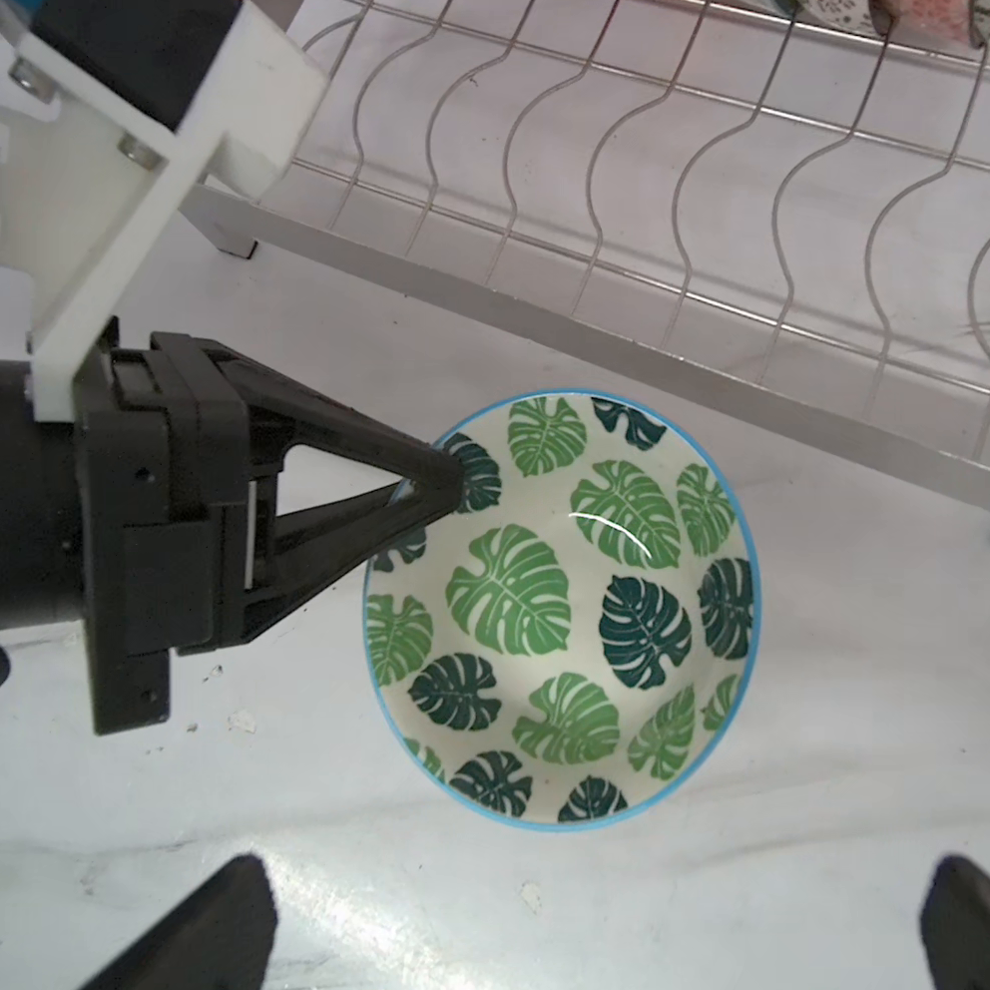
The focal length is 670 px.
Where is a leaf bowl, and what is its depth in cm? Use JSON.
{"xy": [560, 616], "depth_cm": 24.2}
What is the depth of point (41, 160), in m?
0.12
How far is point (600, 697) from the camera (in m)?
0.23
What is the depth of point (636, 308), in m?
0.30
